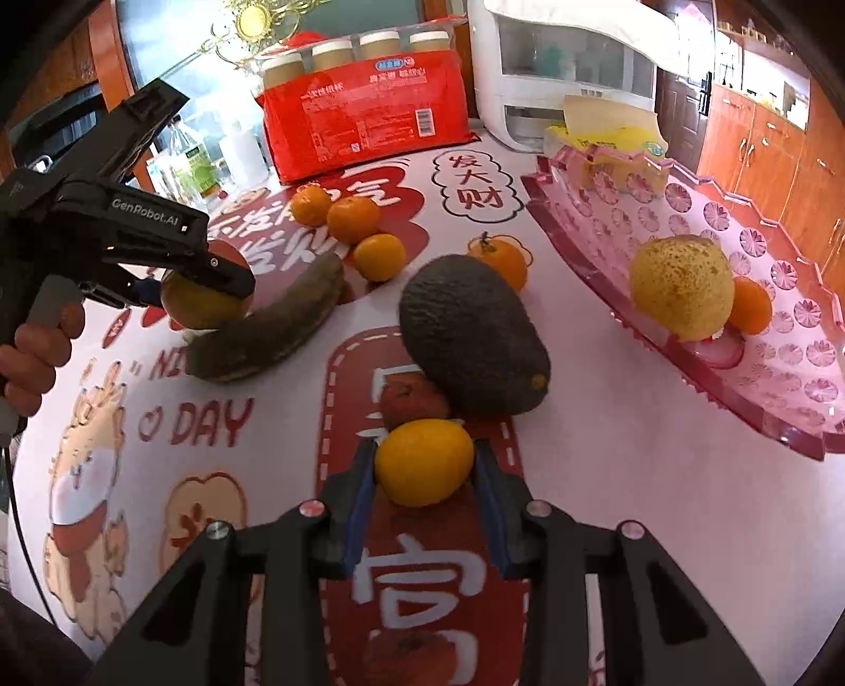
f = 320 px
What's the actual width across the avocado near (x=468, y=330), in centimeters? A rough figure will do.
Looks like 5 centimeters.

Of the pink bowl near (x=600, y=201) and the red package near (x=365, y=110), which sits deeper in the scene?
the red package

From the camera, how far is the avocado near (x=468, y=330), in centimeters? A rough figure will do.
That's 13 centimeters.

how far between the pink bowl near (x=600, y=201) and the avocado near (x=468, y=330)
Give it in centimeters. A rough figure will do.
Best guess: 18 centimeters.

